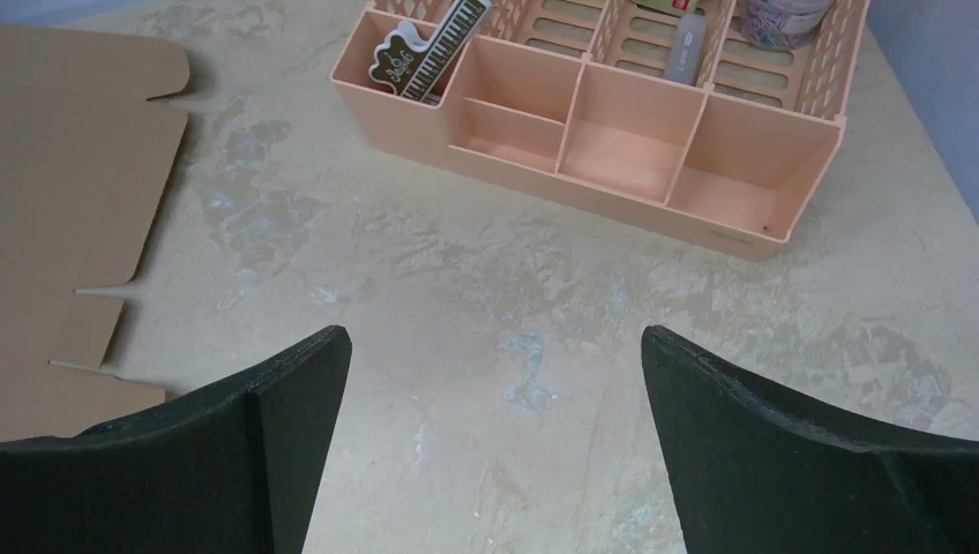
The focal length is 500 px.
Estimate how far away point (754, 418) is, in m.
0.09
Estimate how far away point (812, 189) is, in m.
0.32
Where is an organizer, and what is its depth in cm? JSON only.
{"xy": [641, 158], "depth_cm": 37.9}
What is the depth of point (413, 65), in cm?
35.3
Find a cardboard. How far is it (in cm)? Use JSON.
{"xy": [90, 139], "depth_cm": 44.6}
